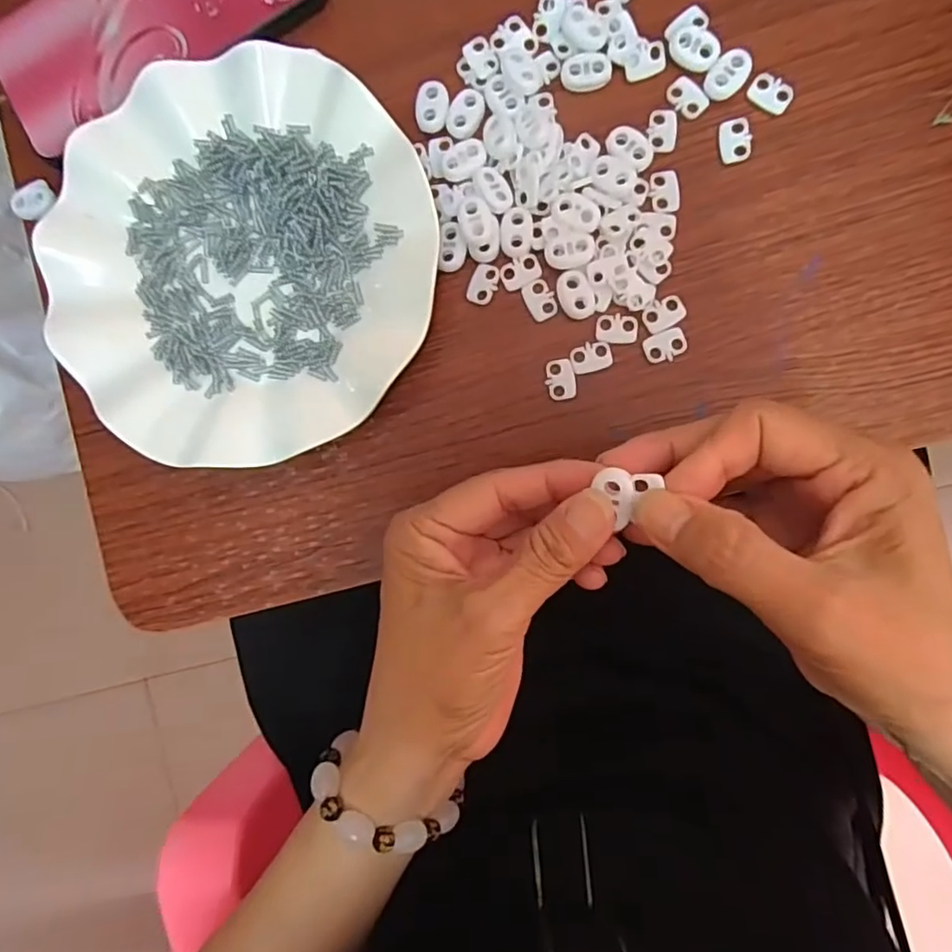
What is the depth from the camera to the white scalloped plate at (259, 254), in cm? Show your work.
Opposite edges: (240, 43), (240, 467)
Actual size across the line of sight ≈ 20.0 cm
Size in pixels = 467 - 43 = 424 px
Focal length ≈ 600 px
Distance from the camera = focal length × actual size / size in pixels = 600 × 20.0 / 424 = 28.3 cm
